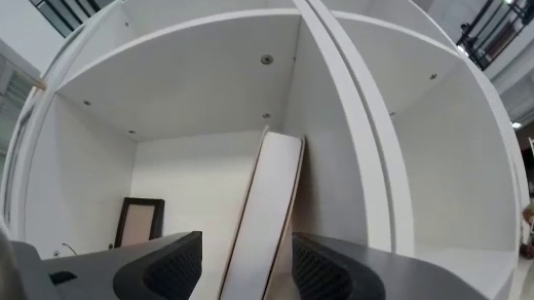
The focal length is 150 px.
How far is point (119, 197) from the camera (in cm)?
29.1
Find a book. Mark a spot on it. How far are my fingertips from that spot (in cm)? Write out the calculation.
Where the fingertips would meet: pixel (242, 227), depth ~ 10.7 cm
Book: pixel (259, 232), depth ~ 13.7 cm
Forward = object depth - fingertip depth = 13.7 - 10.7 = 3.0 cm
Right of the fingertips ~ 1.4 cm
Down from the fingertips ~ 2.0 cm
Total distance = sqrt(forward**2 + right**2 + down**2) = sqrt(3.0**2 + 1.4**2 + 2.0**2) = 3.9 cm
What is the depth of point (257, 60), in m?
0.170
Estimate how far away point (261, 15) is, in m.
0.119
